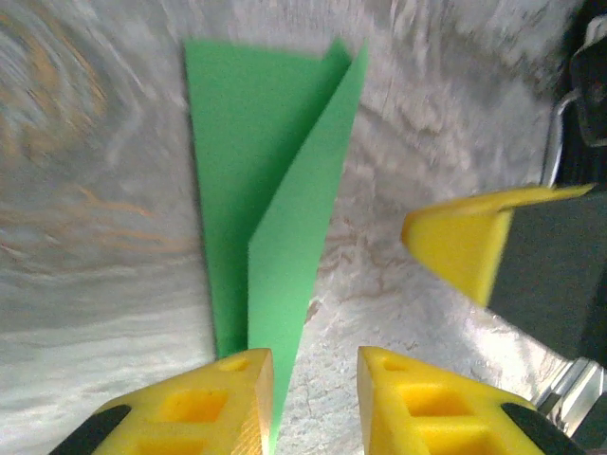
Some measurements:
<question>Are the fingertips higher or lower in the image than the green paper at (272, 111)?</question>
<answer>lower</answer>
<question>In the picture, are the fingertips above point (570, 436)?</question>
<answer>yes</answer>
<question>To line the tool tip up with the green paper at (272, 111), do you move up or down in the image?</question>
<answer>up</answer>
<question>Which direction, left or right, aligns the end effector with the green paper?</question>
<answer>left</answer>
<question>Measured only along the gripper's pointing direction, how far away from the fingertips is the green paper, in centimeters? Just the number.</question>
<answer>7.6</answer>
